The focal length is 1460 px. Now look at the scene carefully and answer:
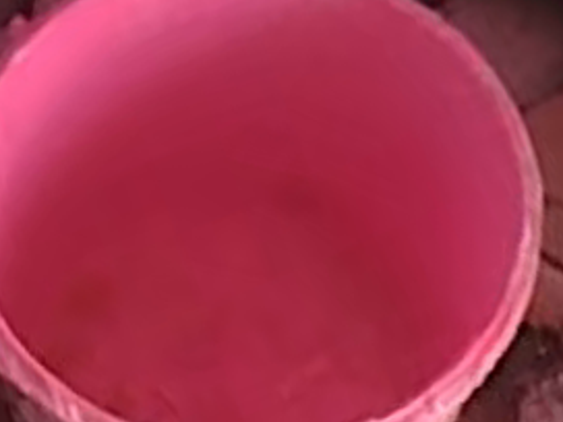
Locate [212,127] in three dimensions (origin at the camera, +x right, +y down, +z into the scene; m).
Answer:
(-0.027, -0.033, 0.574)

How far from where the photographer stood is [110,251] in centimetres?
62.1

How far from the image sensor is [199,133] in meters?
0.577

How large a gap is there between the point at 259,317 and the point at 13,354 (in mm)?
208

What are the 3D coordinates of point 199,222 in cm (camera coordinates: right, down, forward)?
(-3.5, 0.5, 62.0)

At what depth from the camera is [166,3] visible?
503 mm

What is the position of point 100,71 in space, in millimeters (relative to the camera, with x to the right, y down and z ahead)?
(-64, -50, 517)

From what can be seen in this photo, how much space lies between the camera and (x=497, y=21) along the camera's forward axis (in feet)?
2.297

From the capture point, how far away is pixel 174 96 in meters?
0.553

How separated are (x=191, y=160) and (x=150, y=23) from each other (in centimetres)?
9.6

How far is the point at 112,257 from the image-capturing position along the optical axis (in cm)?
62.3

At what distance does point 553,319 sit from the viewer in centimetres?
63.8

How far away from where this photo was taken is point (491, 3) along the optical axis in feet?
2.318

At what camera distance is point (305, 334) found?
61.8 cm
